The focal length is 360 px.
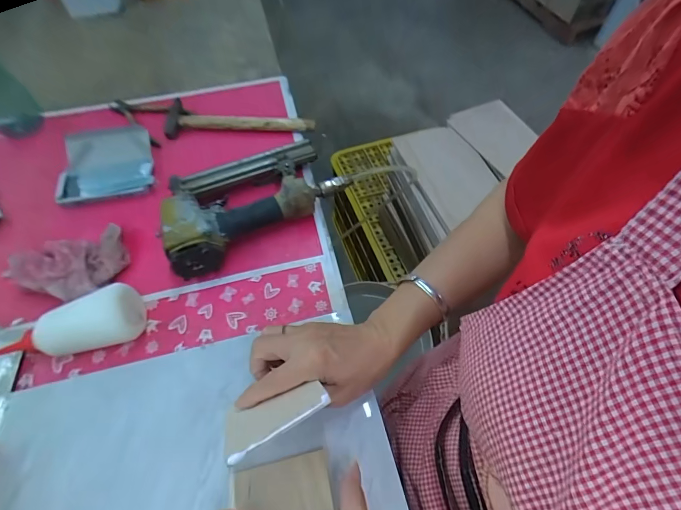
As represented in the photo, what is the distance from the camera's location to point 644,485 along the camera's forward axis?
0.15 metres

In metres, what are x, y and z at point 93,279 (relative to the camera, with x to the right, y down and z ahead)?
(-0.305, 0.030, 0.454)

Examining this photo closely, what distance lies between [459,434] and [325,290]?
0.694 ft

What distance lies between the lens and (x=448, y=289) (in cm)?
36.1

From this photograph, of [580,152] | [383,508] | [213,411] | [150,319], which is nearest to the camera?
[580,152]

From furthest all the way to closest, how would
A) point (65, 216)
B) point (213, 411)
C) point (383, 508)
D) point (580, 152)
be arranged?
point (65, 216) → point (213, 411) → point (383, 508) → point (580, 152)

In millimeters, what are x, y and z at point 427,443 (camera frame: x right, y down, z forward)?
(88, 190, 368)

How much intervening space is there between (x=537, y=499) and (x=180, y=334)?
0.38m

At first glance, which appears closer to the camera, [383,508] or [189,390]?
[383,508]

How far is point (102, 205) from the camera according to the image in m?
0.54

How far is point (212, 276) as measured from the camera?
0.46 meters

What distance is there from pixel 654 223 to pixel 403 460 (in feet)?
1.08

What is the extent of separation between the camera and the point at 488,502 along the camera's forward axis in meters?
0.26

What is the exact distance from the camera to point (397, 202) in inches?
31.27

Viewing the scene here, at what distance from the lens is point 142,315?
0.42 meters

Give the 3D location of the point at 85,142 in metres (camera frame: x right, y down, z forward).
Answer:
(-0.405, -0.179, 0.582)

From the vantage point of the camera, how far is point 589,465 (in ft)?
0.55

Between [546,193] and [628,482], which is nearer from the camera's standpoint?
[628,482]

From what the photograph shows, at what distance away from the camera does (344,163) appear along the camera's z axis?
3.676 ft

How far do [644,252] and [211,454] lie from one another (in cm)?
37.9

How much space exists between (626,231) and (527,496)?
5.62 inches

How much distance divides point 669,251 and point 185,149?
646 mm

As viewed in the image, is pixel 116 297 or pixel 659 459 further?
pixel 116 297
